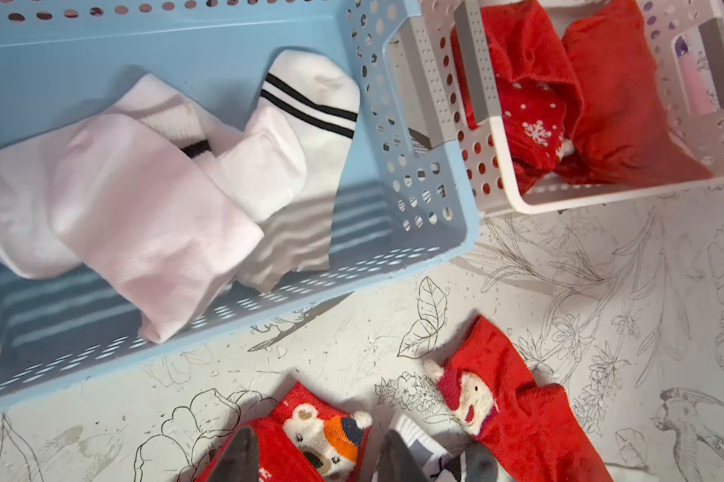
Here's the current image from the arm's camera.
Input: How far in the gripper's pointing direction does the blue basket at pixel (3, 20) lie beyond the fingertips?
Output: 19.8 centimetres.
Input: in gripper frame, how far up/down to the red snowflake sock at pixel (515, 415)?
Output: You'd move 18.3 centimetres down.
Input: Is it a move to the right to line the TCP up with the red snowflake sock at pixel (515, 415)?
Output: Yes
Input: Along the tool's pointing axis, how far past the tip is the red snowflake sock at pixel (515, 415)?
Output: 15.9 centimetres.
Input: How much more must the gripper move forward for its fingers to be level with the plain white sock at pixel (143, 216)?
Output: 13.3 centimetres in the pointing direction.
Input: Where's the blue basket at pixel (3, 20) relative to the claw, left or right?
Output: Should be left.
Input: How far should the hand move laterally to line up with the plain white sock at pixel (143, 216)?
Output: Maybe 9.8 centimetres to the left.
